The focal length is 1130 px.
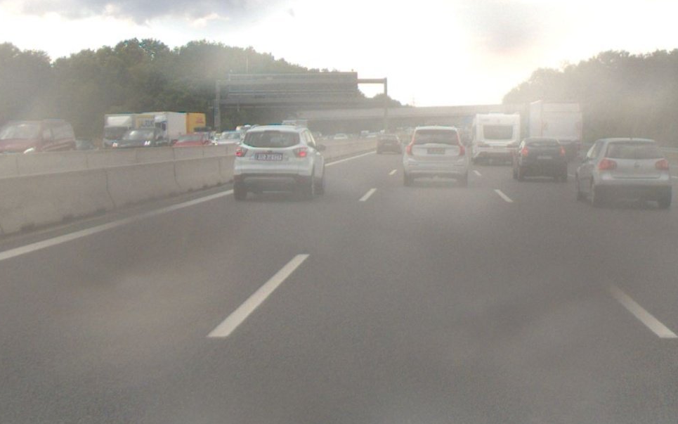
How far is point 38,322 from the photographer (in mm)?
9646

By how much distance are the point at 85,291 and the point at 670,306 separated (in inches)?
222

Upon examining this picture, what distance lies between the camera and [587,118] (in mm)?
65562

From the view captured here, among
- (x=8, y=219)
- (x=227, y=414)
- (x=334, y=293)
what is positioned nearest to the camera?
(x=227, y=414)

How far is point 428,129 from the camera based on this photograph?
105ft

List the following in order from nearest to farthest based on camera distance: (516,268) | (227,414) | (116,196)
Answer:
(227,414)
(516,268)
(116,196)

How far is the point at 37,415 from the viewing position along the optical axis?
6.50 meters

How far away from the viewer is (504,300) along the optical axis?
1062cm

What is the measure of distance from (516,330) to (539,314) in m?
1.00

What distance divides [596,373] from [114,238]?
1073 cm

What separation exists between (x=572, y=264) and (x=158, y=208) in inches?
467

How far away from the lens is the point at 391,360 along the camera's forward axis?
786 centimetres

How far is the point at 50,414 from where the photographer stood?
21.3 feet

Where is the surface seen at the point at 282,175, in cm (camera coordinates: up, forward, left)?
(75, 2435, 118)

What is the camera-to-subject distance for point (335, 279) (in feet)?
39.8

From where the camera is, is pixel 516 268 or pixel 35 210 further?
pixel 35 210

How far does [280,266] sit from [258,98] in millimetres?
10987

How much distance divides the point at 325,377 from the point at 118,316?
299 cm

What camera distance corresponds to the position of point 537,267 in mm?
13260

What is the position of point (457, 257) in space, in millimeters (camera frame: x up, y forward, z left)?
(-556, 14428, -1505)

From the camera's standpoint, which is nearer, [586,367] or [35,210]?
[586,367]

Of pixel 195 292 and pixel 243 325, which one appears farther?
pixel 195 292

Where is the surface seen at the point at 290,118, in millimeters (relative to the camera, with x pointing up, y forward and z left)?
(1897, 24301, 1020)
